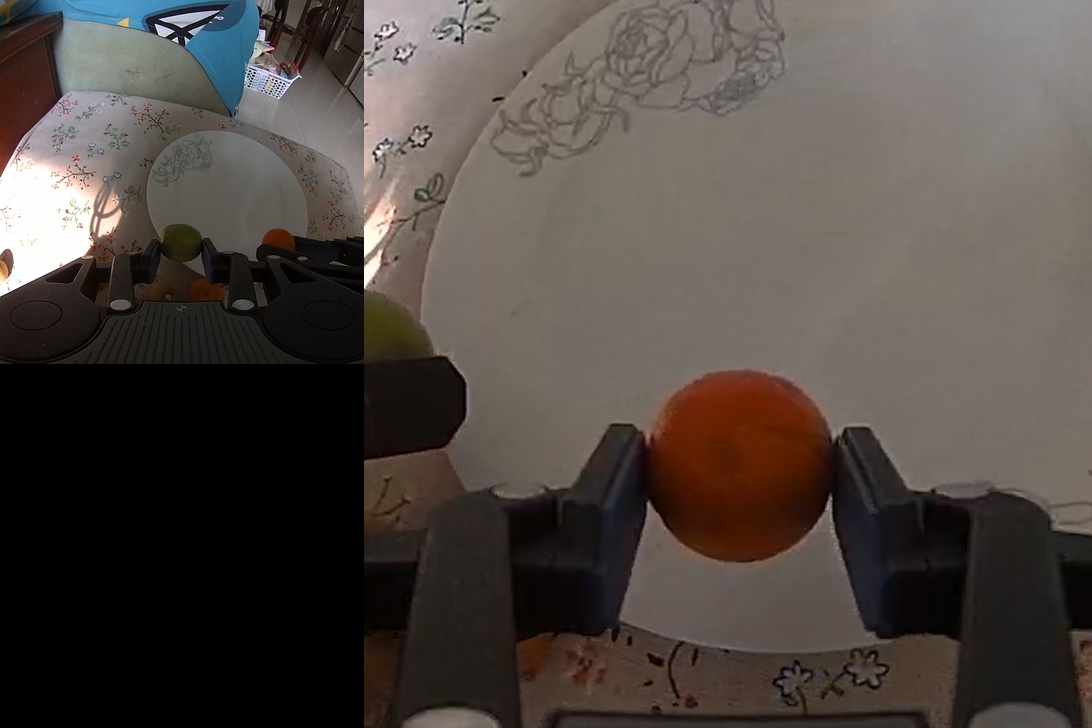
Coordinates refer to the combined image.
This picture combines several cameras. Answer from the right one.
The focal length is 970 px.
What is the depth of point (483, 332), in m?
0.244
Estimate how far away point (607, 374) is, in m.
0.235
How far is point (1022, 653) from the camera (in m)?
0.066
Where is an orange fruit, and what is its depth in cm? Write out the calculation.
Pixel: (740, 479)
Opposite edges: (739, 370), (739, 563)
Size in the image = 563 - 370 = 193 px
Physical size ≈ 2.8 cm
Distance = focal length * physical size / size in the image = 970 * 2.8 / 193 = 14.1 cm
